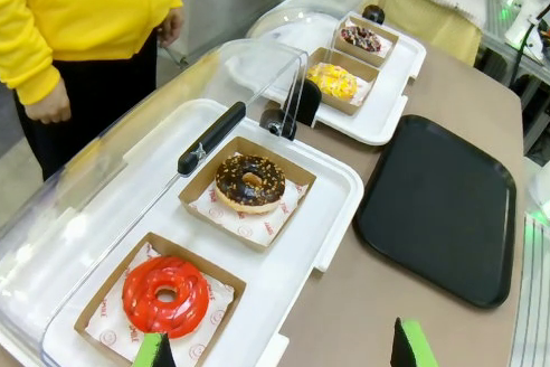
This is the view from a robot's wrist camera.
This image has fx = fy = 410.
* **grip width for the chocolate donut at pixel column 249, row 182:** 9 centimetres
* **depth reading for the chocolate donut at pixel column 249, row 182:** 52 centimetres
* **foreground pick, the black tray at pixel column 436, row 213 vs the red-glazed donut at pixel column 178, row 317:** the red-glazed donut
